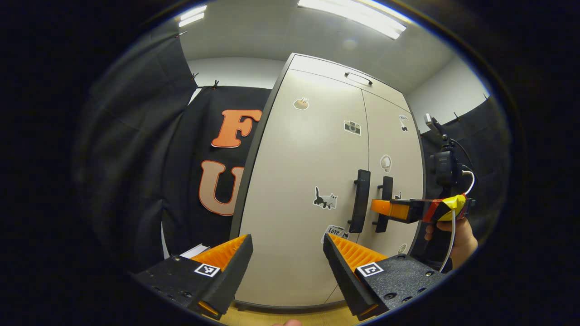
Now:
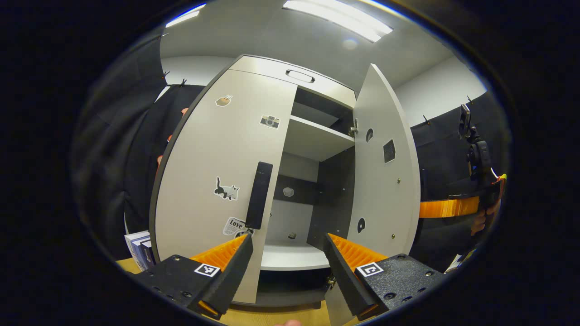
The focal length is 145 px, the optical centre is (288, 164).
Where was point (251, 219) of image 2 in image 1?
[355, 226]
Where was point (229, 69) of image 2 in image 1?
[289, 68]
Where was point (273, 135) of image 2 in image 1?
[359, 141]
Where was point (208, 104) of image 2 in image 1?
[285, 107]
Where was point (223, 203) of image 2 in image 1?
[322, 212]
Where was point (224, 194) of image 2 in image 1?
[323, 204]
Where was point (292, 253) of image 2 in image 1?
hidden
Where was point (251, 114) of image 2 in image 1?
[333, 119]
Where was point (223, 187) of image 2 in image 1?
[322, 197]
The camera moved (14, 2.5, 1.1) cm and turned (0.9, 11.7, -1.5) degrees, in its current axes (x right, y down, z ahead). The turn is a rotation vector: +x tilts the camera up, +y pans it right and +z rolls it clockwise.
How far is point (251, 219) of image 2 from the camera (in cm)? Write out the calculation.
In image 1: (355, 226)
Lens distortion: too large to triangulate
Depth by eye ≈ 24.4 cm
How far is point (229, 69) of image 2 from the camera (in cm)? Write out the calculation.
In image 1: (289, 68)
Lens distortion: too large to triangulate
Depth by eye ≈ 36.7 cm
